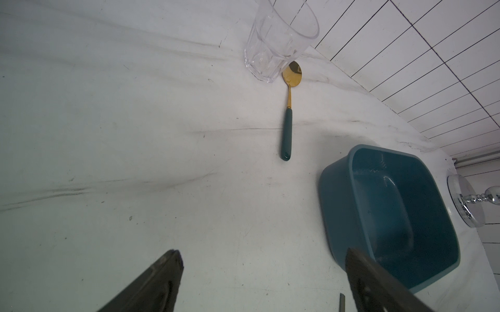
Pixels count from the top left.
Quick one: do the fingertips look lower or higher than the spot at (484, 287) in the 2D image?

The fingertips are higher in the 2D image.

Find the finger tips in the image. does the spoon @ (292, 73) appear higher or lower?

The spoon @ (292, 73) is higher in the image.

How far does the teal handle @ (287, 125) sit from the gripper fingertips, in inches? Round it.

8 in.

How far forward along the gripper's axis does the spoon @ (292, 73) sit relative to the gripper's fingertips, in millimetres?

That'd be 265 mm.

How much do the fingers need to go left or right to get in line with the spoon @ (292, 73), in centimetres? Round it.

Probably 6 cm right.

